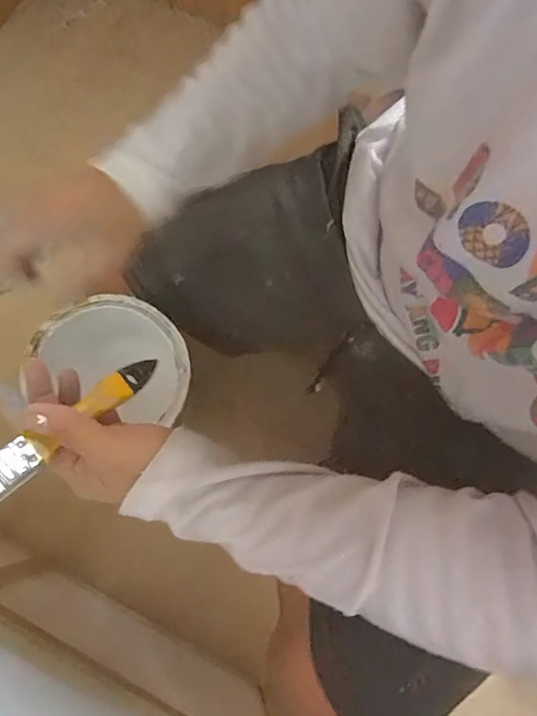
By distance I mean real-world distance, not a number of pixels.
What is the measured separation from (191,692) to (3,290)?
0.567 meters

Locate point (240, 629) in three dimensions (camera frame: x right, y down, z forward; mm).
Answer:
(-37, 336, 574)

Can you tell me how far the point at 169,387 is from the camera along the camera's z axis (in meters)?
0.584

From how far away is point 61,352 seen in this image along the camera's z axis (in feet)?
1.794

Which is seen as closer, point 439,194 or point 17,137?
point 439,194

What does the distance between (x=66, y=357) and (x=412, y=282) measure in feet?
1.270

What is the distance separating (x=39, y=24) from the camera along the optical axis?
2.523 feet

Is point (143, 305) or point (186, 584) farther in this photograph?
point (186, 584)

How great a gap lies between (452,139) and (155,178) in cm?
19.4

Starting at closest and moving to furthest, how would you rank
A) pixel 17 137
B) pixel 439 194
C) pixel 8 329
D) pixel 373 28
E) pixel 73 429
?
pixel 73 429, pixel 439 194, pixel 373 28, pixel 8 329, pixel 17 137

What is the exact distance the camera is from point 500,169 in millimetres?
251

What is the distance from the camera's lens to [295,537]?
0.874 ft

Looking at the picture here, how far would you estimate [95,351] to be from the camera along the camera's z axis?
0.562 meters

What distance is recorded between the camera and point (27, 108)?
2.503 ft

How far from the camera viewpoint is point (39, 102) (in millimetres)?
772

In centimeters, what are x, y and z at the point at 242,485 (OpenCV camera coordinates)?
(-1.7, 7.3, 27.0)

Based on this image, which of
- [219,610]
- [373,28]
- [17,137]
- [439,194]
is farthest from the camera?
[17,137]

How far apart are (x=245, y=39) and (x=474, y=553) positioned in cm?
36.8

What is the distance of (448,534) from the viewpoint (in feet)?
0.898

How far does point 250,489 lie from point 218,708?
0.378 meters

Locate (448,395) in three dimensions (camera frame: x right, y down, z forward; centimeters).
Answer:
(12.6, 3.0, 36.7)

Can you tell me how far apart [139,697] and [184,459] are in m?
0.239

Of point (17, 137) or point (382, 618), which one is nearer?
point (382, 618)
